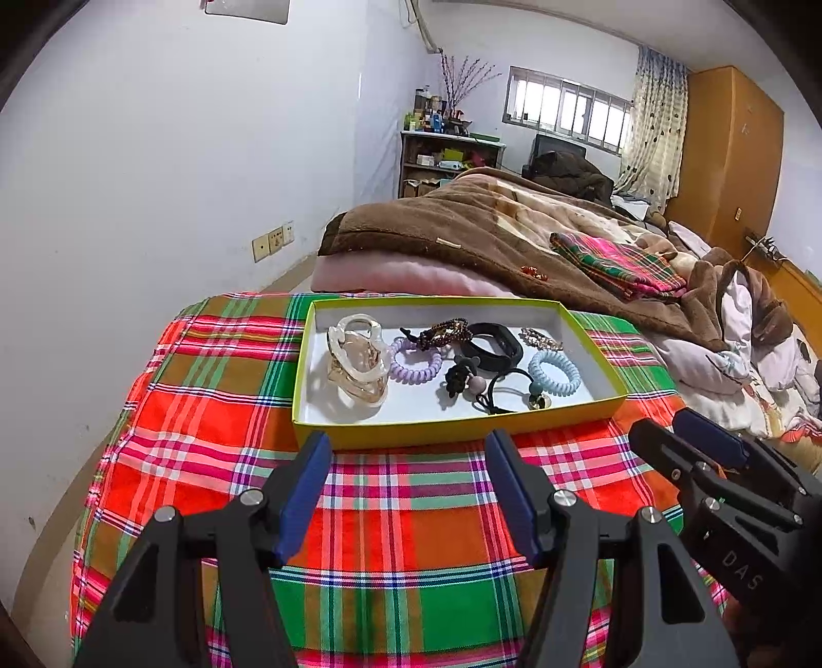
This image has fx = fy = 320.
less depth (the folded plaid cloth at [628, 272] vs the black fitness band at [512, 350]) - the black fitness band
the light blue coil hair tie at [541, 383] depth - 0.27 metres
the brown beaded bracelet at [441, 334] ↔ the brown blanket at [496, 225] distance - 0.46 metres
